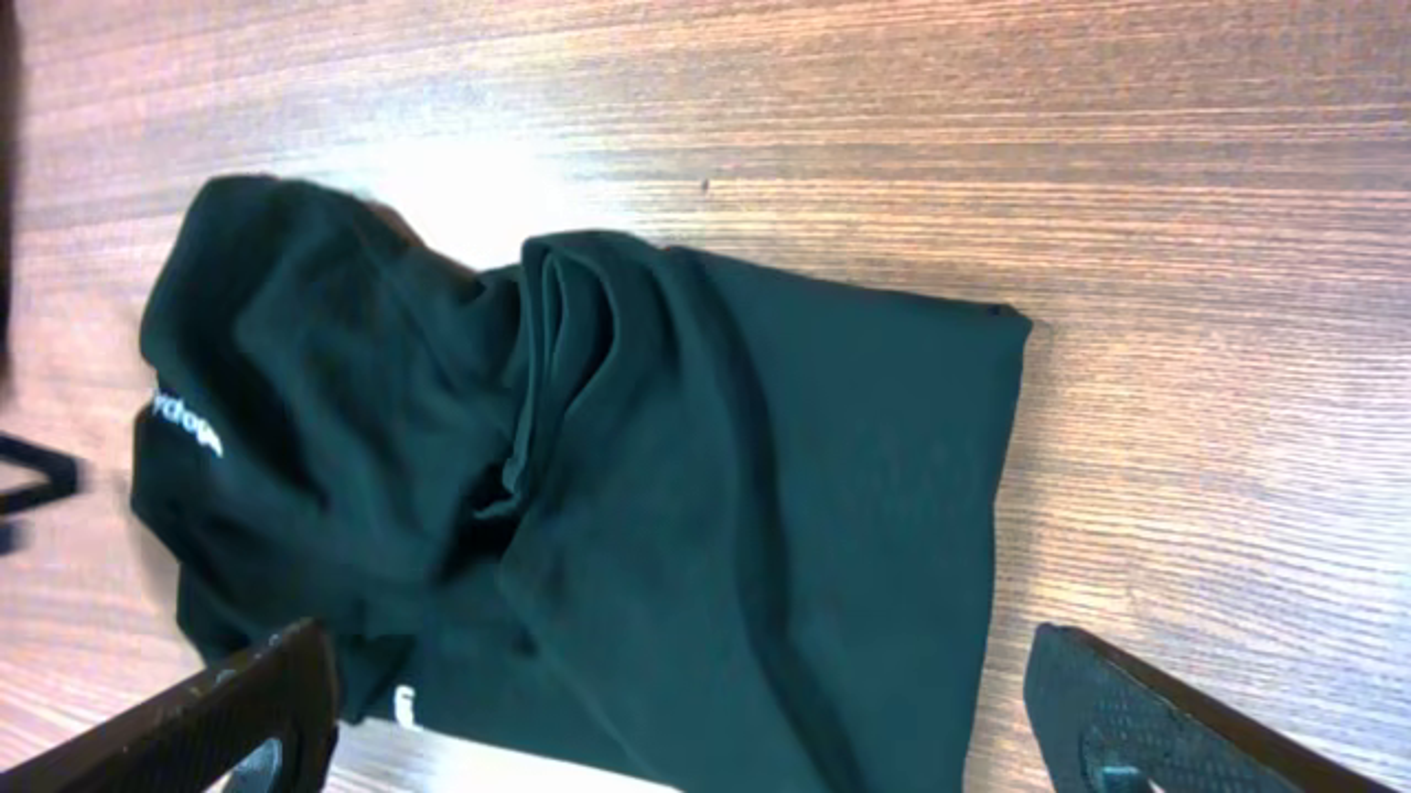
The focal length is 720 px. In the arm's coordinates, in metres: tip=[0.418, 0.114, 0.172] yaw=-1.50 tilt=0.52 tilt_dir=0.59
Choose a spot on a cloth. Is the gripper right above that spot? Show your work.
Cloth: at (605, 470)
Spot straight below the gripper: (830, 500)
Gap right in the picture ≈ -0.085 m
Gap up in the picture ≈ 0.009 m
Picture right, in the arm's axes = (cos(yaw), sin(yaw)) = (cos(-1.50), sin(-1.50)) = (0.071, -0.997)
Picture up, in the arm's axes = (-sin(yaw), cos(yaw)) = (0.997, 0.071)
Move = gap right * picture right + gap up * picture up = -0.085 * (0.071, -0.997) + 0.009 * (0.997, 0.071) = (0.003, 0.085) m
New position = tip + move = (0.418, 0.114) + (0.003, 0.085) = (0.421, 0.199) m
Length of the move = sqrt(0.003^2 + 0.085^2) = 0.085 m
Lined up (within 0.02 m)? 0.085 >= 0.02, so no
